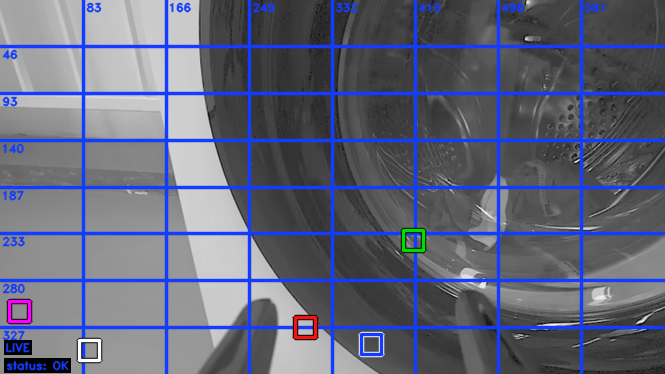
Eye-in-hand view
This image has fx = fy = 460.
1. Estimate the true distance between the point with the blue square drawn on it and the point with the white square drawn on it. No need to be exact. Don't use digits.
Twenty-two inches.
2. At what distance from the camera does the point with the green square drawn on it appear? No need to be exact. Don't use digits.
Sixteen inches.
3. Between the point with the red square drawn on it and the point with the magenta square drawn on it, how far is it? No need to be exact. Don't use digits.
Twenty-five inches.
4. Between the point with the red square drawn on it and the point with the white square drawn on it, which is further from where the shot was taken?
The point with the white square drawn on it.
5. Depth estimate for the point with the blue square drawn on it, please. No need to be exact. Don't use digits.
Fifteen inches.
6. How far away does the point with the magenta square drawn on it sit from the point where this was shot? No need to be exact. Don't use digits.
Thirty-two inches.
